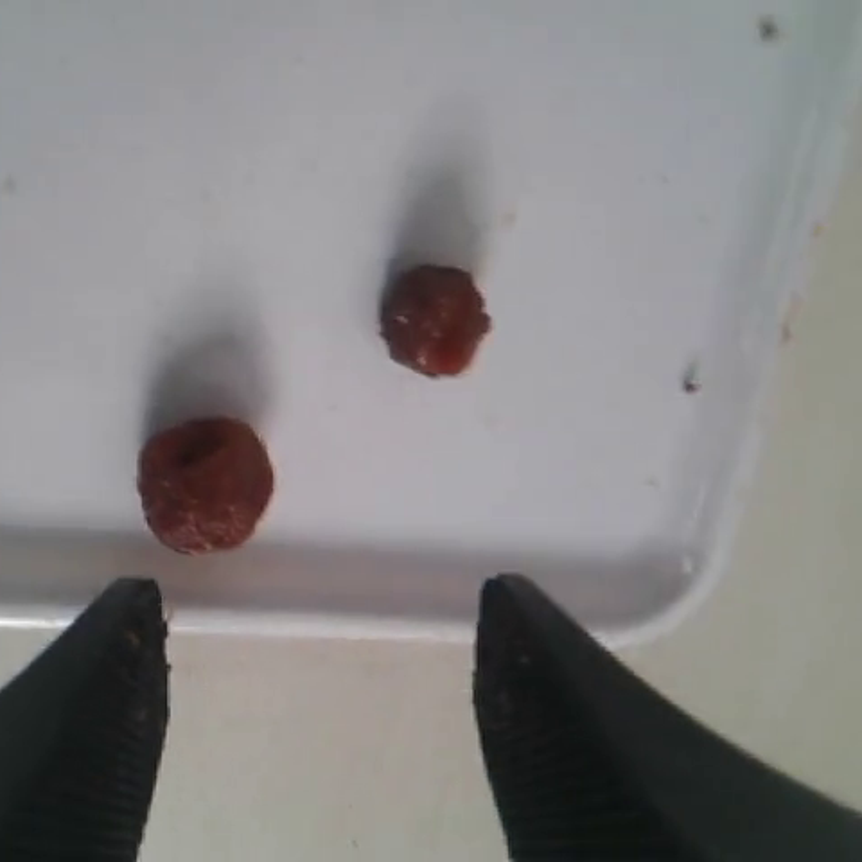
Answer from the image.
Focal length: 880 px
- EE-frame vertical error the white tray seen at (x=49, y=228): 4.3 centimeters up
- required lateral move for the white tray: left
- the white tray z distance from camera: 17.8 centimeters
